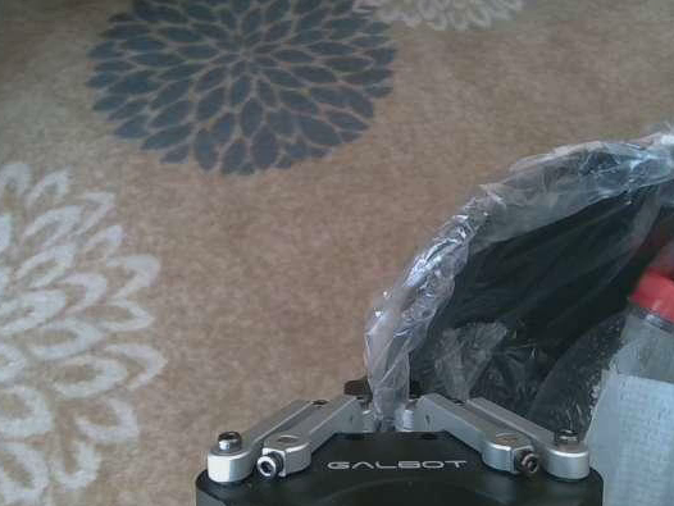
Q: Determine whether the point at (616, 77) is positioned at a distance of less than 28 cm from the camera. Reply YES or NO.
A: NO
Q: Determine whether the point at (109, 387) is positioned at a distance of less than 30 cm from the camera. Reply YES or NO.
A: NO
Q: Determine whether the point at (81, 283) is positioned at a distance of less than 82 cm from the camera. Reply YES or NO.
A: YES
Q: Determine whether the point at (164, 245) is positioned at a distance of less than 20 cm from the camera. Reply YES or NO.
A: NO
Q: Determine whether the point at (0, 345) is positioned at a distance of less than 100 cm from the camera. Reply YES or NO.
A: YES
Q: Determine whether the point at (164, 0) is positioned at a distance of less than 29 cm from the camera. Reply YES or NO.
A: NO
